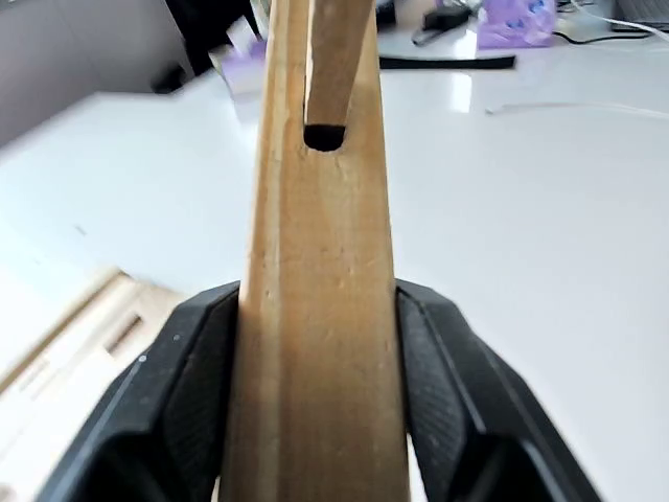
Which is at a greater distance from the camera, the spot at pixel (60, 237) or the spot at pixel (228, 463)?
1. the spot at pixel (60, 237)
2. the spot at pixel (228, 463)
1
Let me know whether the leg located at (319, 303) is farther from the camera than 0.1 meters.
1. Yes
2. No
2
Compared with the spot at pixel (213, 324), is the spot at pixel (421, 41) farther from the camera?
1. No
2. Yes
2
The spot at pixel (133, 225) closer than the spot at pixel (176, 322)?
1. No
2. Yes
1
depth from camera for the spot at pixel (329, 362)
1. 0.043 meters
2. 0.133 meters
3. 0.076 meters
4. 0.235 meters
3
